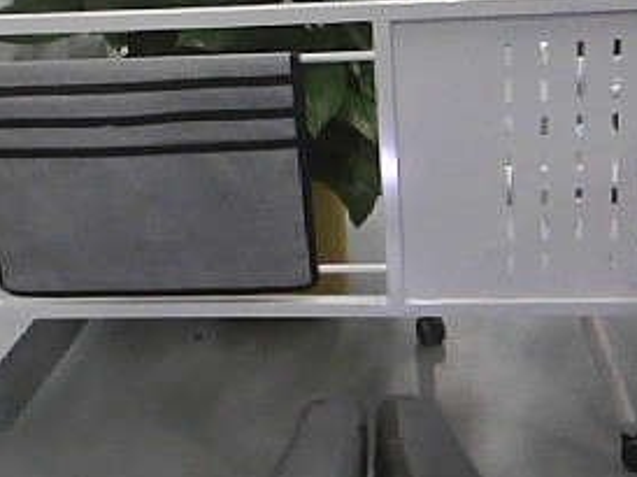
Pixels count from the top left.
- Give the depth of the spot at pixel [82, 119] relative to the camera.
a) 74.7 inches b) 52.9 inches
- b) 52.9 inches
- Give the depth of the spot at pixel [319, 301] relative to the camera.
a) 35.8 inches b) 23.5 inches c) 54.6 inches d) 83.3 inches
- c) 54.6 inches
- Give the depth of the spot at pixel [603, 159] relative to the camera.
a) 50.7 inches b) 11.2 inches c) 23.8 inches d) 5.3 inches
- a) 50.7 inches
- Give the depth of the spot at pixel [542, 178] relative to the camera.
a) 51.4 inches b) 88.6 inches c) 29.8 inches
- a) 51.4 inches
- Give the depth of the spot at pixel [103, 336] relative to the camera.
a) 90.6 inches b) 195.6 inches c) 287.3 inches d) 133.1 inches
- a) 90.6 inches
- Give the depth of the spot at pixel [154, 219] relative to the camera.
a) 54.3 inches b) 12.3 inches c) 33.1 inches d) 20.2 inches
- a) 54.3 inches
